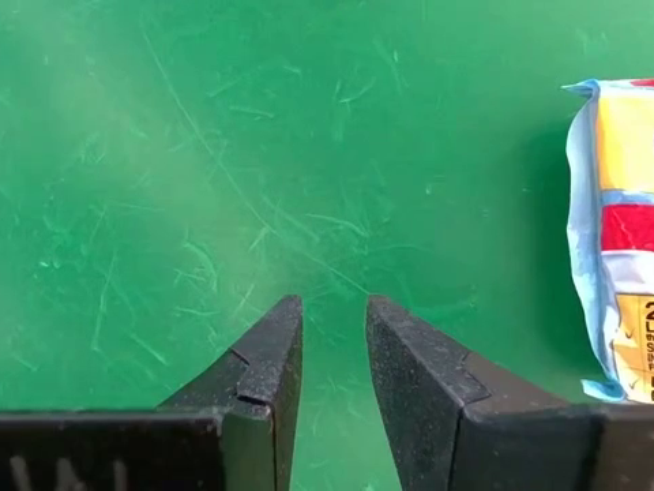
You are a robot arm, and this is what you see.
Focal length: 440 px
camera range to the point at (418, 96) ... 0.19 meters
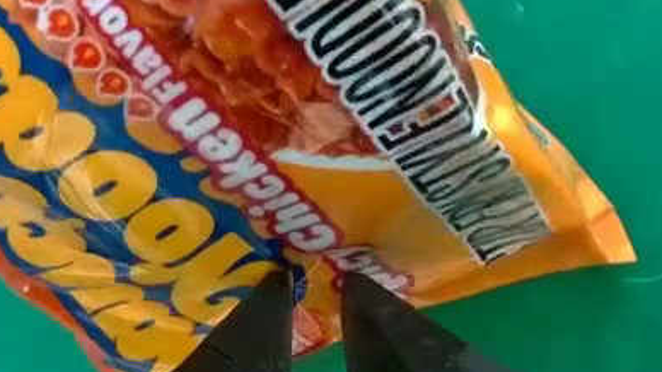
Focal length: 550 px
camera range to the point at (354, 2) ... 0.08 meters
